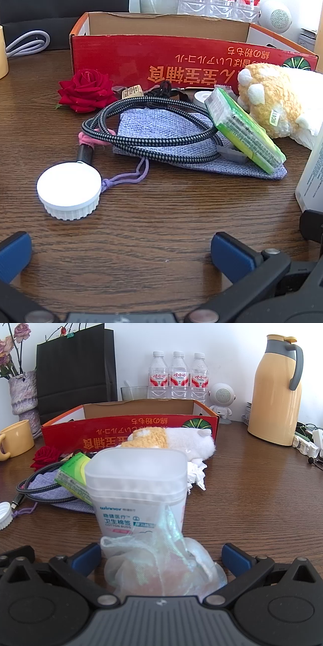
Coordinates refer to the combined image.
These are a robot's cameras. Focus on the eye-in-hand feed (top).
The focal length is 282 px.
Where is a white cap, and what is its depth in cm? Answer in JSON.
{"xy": [70, 191], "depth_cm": 17.1}
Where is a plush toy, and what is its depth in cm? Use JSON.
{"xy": [274, 99], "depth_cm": 21.5}
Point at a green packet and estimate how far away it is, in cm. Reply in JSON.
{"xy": [245, 129], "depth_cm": 18.2}
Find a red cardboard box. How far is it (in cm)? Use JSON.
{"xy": [162, 65], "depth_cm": 30.7}
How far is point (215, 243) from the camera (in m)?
0.136
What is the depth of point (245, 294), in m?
0.068
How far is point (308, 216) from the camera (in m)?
0.145
